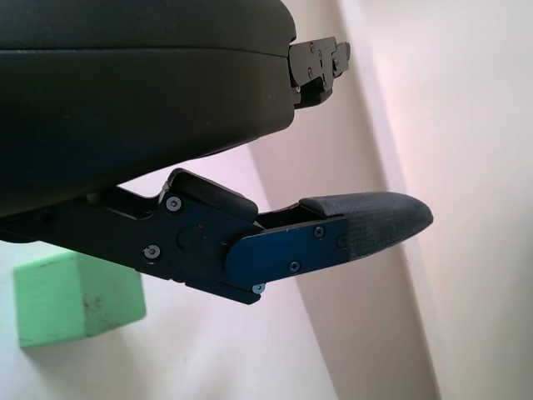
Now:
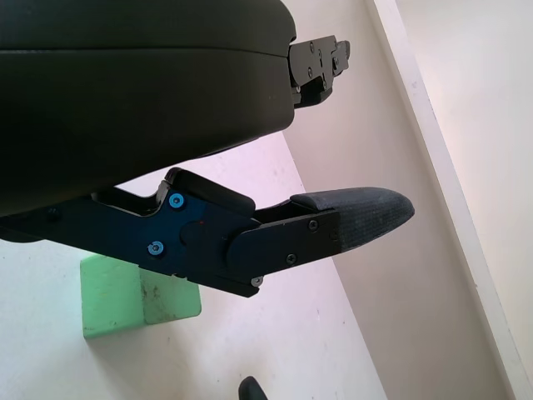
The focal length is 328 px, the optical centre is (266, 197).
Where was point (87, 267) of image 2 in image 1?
[22, 275]
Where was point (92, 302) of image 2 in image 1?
[28, 313]
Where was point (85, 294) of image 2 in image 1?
[20, 304]
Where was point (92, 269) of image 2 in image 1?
[29, 279]
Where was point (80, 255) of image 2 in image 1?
[16, 262]
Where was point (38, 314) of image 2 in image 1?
out of view
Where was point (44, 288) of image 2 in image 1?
out of view
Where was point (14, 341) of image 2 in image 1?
out of view
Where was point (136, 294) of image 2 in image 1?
[77, 307]
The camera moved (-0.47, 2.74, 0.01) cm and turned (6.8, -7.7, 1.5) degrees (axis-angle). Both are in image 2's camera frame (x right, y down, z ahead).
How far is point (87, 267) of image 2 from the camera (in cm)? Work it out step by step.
In image 1: (22, 275)
Lens distortion: small
With the camera's turn undone = (22, 275) rotated by (-6.8, 7.7, -1.5) degrees = (80, 315)
Disparity in y = 315 - 267 = 48 px
Pixels from centre = 315 - 197 = 118 px
Depth = (focal length * move down - pixels from centre * move ahead) / disparity = (328 * 2.74 - 118 * 0.01) / 48 = (898.72 - 1.18) / 48 = 897.54 / 48 = 18.7 cm
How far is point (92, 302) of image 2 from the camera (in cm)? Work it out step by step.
In image 1: (28, 313)
Lens distortion: small
With the camera's turn undone = (28, 313) rotated by (-6.8, 7.7, -1.5) degrees = (84, 353)
Disparity in y = 353 - 302 = 51 px
Pixels from centre = 353 - 197 = 156 px
Depth = (focal length * move down - pixels from centre * move ahead) / disparity = (328 * 2.74 - 156 * 0.01) / 51 = (898.72 - 1.56) / 51 = 897.16 / 51 = 17.6 cm
